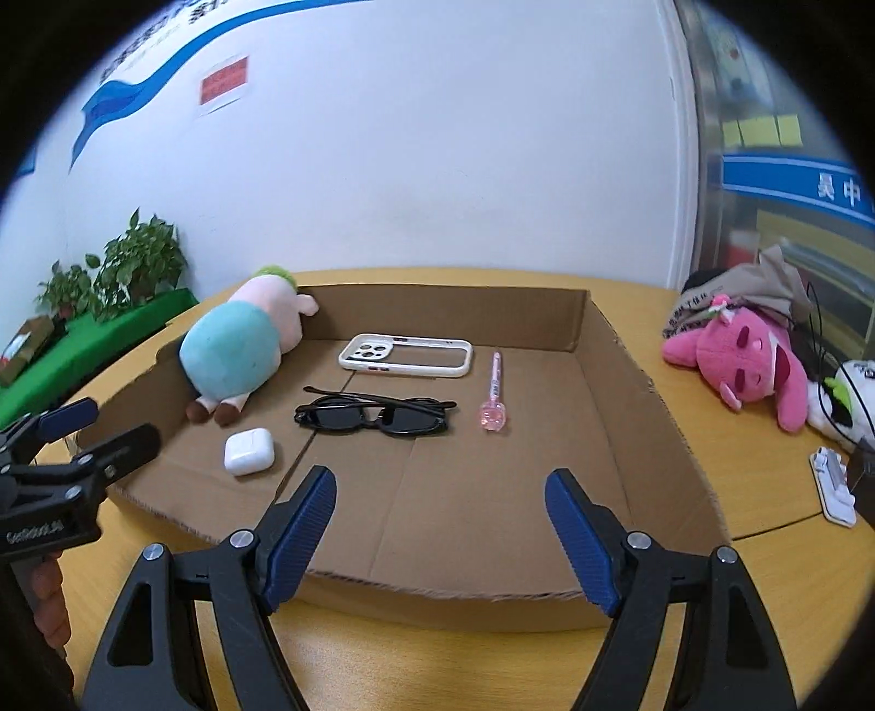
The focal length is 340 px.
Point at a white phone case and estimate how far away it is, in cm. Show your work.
Pixel: (369, 351)
Edge pixels: (341, 351), (471, 360)
Size in pixels = sqrt((471 - 341)^2 + (360 - 351)^2) = 130 px
Physical size: about 15.2 cm
Distance from the camera = focal length * physical size / size in pixels = 340 * 15.2 / 130 = 39.8 cm
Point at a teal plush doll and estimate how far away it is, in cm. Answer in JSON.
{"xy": [232, 351], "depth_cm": 27.5}
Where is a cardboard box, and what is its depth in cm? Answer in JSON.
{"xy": [438, 534], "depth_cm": 19.4}
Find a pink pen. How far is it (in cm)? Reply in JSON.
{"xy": [493, 415], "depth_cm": 27.8}
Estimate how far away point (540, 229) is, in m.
0.784
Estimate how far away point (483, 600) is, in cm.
10.2
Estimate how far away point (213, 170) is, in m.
0.766
